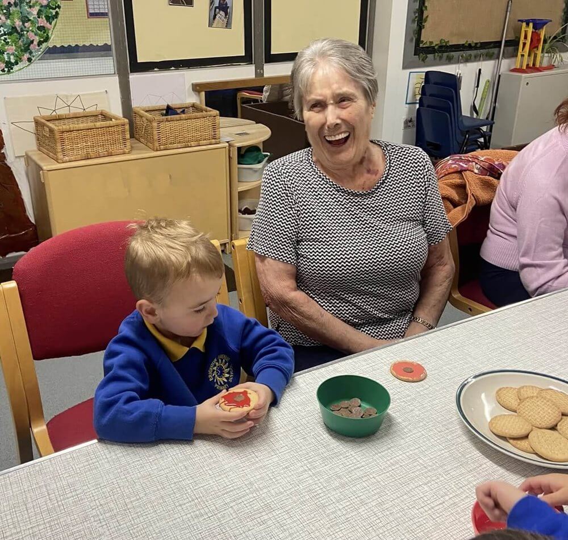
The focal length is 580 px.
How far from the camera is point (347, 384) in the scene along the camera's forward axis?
100 centimetres

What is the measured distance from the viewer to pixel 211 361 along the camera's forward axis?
112 centimetres

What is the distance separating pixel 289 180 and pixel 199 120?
1.72 metres

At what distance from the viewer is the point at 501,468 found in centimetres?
87

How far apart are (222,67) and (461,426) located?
3045 mm

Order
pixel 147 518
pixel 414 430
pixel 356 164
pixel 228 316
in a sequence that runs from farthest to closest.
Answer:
pixel 356 164
pixel 228 316
pixel 414 430
pixel 147 518

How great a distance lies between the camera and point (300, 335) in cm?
149

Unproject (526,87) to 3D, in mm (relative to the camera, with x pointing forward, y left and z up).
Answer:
(4629, -1931, 1455)

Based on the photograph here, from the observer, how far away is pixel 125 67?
126 inches

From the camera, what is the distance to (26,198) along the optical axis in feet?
10.3

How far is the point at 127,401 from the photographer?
91 cm

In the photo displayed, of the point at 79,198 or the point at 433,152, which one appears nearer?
the point at 79,198

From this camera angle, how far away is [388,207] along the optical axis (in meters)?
1.45

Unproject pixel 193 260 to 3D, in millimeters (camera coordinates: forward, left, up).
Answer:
(994, 155, 16)

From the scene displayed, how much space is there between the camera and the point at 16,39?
2.87 m

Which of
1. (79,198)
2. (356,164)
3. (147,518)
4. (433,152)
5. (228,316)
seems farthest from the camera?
(433,152)

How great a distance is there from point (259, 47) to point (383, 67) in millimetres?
1034

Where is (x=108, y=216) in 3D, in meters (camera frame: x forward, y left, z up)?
(2.90, 0.88, 0.27)

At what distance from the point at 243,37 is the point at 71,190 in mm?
1500

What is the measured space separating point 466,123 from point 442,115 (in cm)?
39

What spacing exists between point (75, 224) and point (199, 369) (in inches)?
77.3

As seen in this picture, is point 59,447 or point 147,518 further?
point 59,447

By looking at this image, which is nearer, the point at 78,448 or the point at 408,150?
the point at 78,448
